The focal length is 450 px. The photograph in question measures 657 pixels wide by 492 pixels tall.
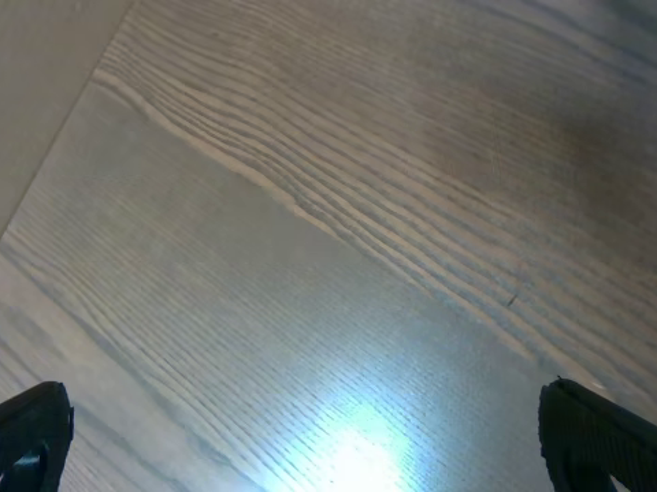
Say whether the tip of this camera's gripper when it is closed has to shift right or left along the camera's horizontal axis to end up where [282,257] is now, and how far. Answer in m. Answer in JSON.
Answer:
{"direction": "left", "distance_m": 0.033}

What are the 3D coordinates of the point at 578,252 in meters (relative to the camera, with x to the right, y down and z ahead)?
(0.162, 0.004, 0.291)

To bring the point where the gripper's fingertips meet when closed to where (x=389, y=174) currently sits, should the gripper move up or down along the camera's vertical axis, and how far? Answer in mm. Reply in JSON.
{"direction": "up", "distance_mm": 87}

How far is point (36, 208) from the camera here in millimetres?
423

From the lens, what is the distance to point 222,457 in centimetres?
34.4

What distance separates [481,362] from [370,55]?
24.1 centimetres

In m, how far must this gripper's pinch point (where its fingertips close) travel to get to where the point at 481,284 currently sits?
0.23

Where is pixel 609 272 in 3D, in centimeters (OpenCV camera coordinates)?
(17.9, 1.7, 28.5)

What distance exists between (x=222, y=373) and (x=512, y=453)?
0.22 metres

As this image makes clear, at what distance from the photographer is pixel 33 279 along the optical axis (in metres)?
0.41

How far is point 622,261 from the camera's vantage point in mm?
283

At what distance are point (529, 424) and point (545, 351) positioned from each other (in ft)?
0.74

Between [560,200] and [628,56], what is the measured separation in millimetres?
104

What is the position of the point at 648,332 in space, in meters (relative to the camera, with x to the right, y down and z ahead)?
(0.197, 0.054, 0.276)

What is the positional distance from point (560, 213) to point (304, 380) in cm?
21.4

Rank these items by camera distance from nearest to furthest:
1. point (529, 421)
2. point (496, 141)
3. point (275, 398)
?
1. point (529, 421)
2. point (496, 141)
3. point (275, 398)

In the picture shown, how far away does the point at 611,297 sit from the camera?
0.28 meters

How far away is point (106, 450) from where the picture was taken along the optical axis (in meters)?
0.37

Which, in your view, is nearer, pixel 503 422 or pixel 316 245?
pixel 503 422

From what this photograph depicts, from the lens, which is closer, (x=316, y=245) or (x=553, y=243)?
(x=553, y=243)

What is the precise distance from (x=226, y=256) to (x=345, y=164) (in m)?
0.12

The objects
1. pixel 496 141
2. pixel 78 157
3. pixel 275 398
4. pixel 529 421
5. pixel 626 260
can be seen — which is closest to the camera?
pixel 529 421

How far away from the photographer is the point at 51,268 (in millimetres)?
410

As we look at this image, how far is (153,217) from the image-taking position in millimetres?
384

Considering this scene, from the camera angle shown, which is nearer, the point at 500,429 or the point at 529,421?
the point at 529,421

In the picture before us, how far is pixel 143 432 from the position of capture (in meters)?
0.36

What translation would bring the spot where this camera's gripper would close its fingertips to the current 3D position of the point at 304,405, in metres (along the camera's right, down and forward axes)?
(-0.015, 0.085, 0.235)
